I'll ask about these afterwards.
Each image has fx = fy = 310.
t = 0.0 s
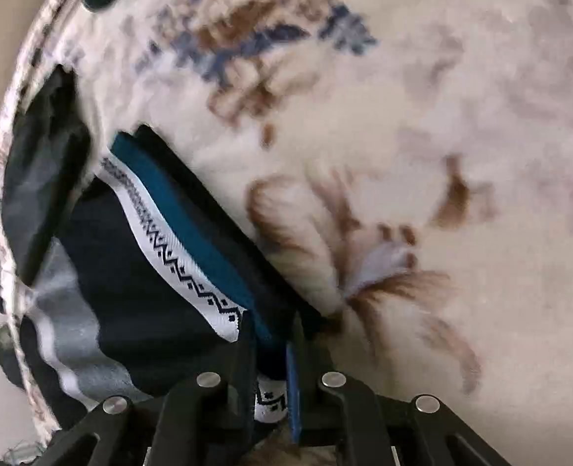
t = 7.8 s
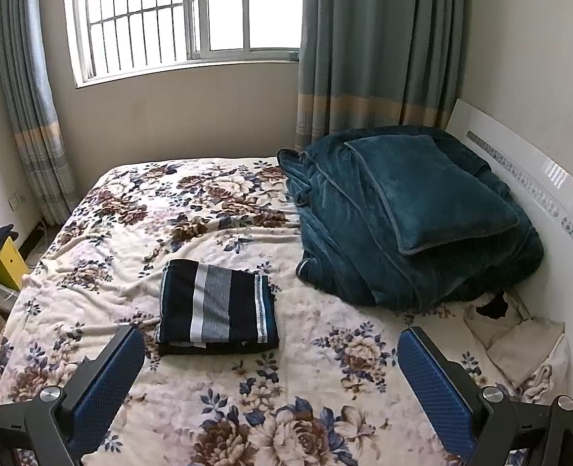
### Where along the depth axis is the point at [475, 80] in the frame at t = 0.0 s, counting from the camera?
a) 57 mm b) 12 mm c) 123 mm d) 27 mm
c)

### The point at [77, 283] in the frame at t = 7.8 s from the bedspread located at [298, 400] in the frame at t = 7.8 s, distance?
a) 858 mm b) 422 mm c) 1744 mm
a)

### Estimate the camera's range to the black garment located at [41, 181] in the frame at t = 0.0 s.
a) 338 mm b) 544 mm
a)

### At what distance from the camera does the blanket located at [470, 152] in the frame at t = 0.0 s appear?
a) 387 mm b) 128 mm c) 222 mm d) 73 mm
b)

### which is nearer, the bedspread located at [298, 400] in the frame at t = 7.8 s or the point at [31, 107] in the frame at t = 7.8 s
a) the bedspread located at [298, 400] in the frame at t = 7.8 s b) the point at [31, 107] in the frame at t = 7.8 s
a)

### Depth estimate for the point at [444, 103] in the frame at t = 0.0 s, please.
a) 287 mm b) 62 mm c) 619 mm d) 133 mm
d)

